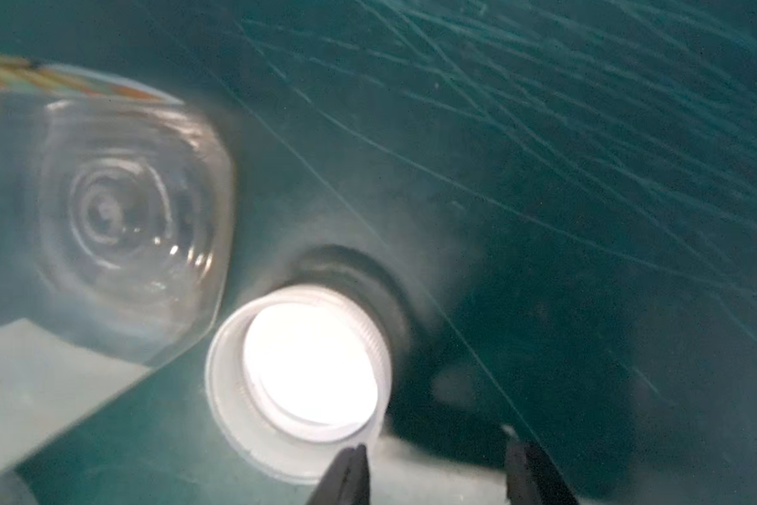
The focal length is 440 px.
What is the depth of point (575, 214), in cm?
9.3
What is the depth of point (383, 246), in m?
0.100
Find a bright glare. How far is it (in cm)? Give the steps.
Pixel: (305, 358)
Endpoints: (244, 345), (377, 382)
Size in the image = sqrt((377 - 244)^2 + (382 - 345)^2) = 138 px
Actual size: about 3.4 cm
Distance from the camera = focal length * actual size / size in the image = 440 * 3.4 / 138 = 10.8 cm
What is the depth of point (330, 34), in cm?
9.5
